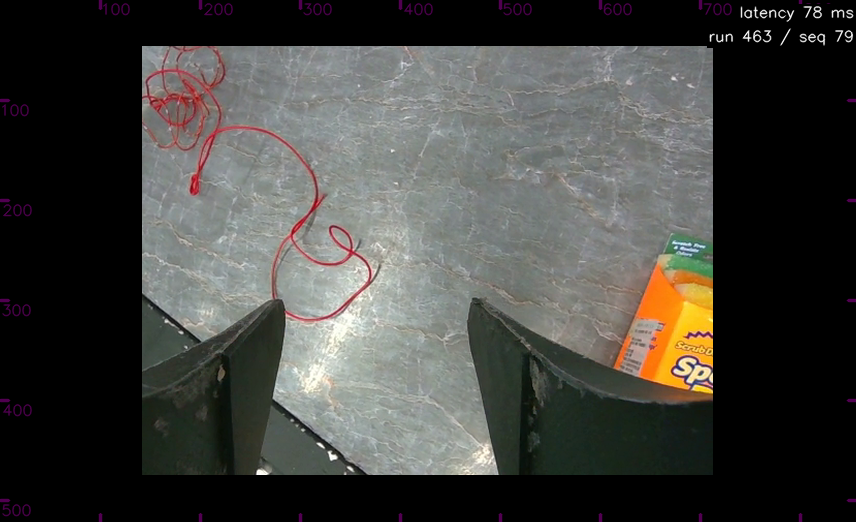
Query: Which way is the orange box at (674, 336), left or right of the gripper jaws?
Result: Right
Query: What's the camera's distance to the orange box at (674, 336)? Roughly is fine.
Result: 191 millimeters
